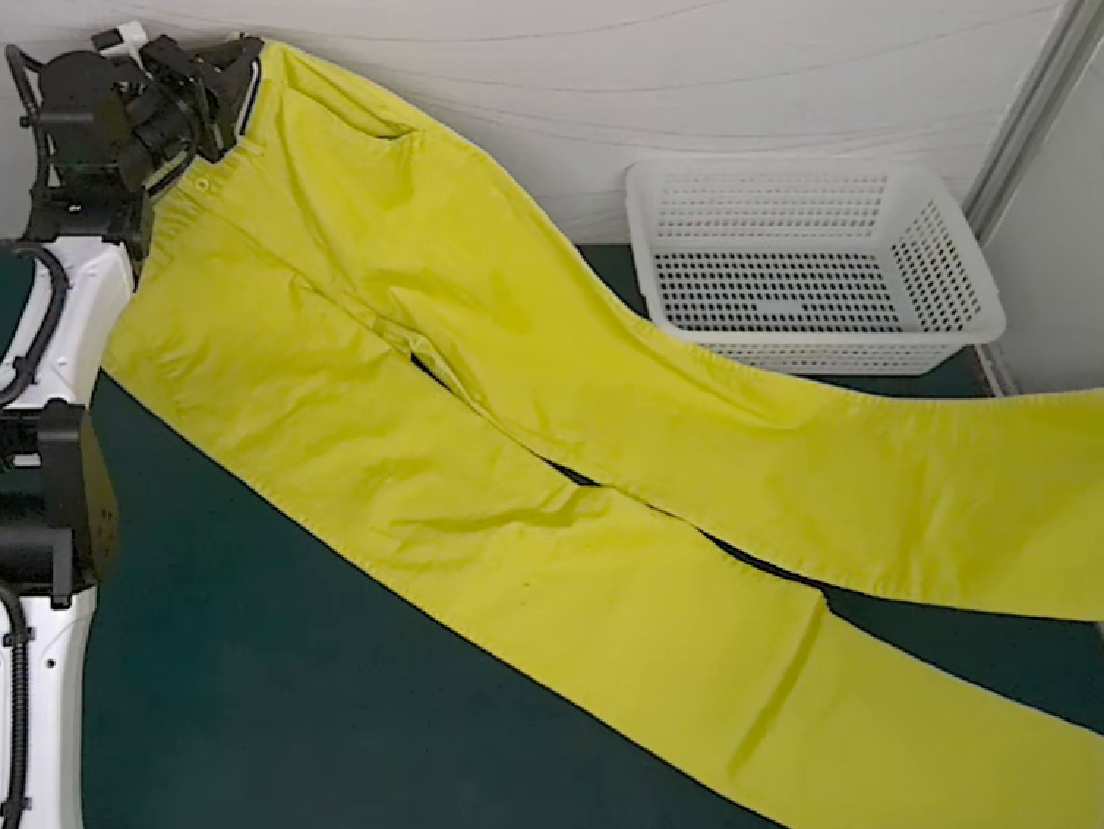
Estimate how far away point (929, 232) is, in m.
1.15
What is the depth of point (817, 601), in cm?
93.7
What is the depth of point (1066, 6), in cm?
103.4
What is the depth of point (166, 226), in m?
1.08
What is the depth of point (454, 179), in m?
1.01
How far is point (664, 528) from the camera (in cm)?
100.0
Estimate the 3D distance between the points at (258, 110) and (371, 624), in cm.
47.3
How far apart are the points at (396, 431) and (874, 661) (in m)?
0.48
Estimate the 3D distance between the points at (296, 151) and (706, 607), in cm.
55.5
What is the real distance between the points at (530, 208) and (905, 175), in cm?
47.8
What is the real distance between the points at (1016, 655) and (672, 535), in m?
0.31
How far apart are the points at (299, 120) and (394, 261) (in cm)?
16.6
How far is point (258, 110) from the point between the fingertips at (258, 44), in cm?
5.7
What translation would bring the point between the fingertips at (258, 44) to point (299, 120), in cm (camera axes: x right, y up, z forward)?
3.5, -6.5, 1.3
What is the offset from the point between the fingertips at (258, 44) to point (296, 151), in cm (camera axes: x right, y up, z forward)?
3.1, -9.0, 2.7
